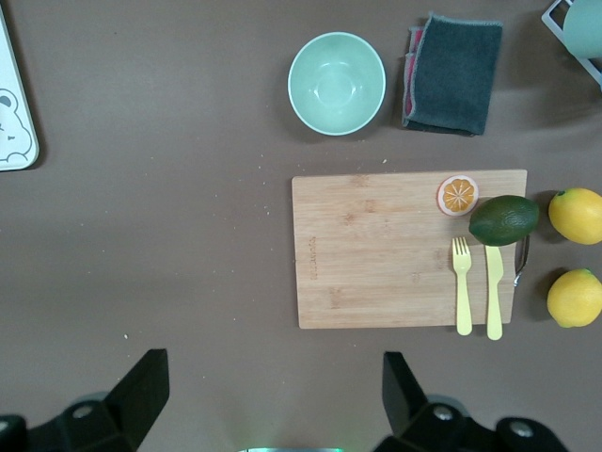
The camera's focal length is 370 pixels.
true width of the orange slice:
5.6 centimetres
distance from camera to the knife:
52.8 centimetres
measured distance the orange slice at (458, 190) to the fork at (463, 263):
10.6 centimetres
